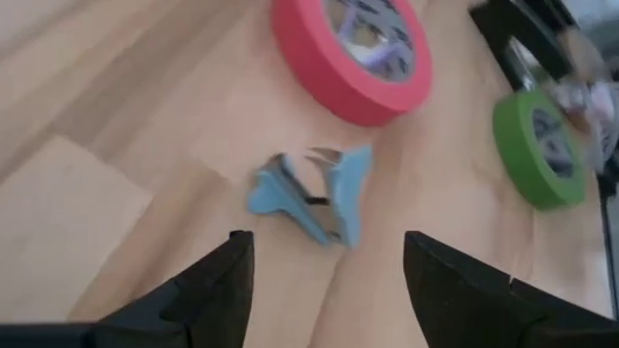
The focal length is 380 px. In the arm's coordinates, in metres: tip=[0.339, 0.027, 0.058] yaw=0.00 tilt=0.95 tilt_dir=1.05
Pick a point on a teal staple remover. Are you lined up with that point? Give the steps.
Teal staple remover: pixel (345, 164)
Going straight down, the gripper lands at: (230, 286)
Offset right in the image ≈ 0.024 m
Offset up in the image ≈ 0.044 m
Image right, in the arm's axes = (cos(yaw), sin(yaw)) = (cos(0.00), sin(0.00)) = (1.000, 0.000)
Image up, in the arm's axes = (-sin(yaw), cos(yaw)) = (0.000, 1.000)
Move = offset right × image right + offset up × image up = 0.024 × (1.000, 0.000) + 0.044 × (0.000, 1.000) = (0.024, 0.044) m
Goal = tip + move = (0.339, 0.027) + (0.024, 0.044) = (0.363, 0.071) m
Distance to move = √(0.024² + 0.044²) = 0.050 m
Lined up (within 0.02 m)? 0.050 ≥ 0.02, so no
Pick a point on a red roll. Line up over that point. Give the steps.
Red roll: pixel (368, 100)
Going straight down, the gripper lands at: (230, 286)
Offset right in the image ≈ 0.062 m
Offset up in the image ≈ 0.105 m
Image right, in the arm's axes = (cos(yaw), sin(yaw)) = (cos(0.00), sin(0.00)) = (1.000, 0.000)
Image up, in the arm's axes = (-sin(yaw), cos(yaw)) = (0.000, 1.000)
Move = offset right × image right + offset up × image up = 0.062 × (1.000, 0.000) + 0.105 × (0.000, 1.000) = (0.062, 0.105) m
Goal = tip + move = (0.339, 0.027) + (0.062, 0.105) = (0.401, 0.132) m
Distance to move = √(0.062² + 0.105²) = 0.122 m
Lined up to begin with (within 0.02 m)? 0.122 ≥ 0.02, so no
